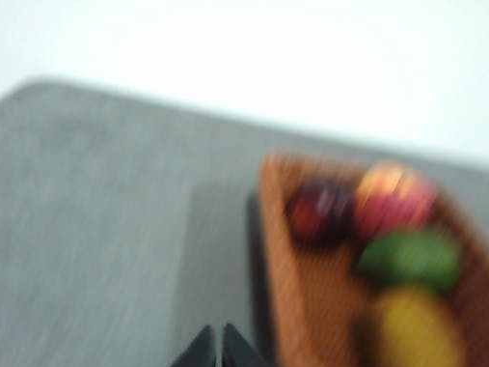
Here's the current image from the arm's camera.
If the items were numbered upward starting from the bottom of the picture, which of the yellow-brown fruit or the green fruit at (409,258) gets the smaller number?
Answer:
The yellow-brown fruit
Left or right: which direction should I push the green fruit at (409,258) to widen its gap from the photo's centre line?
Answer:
Right
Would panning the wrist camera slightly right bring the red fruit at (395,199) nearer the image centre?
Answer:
Yes
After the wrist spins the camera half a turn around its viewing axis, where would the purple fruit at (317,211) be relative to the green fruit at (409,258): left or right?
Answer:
Right
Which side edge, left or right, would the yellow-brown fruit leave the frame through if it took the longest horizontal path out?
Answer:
Left
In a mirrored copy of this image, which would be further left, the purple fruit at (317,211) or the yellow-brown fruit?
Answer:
The yellow-brown fruit
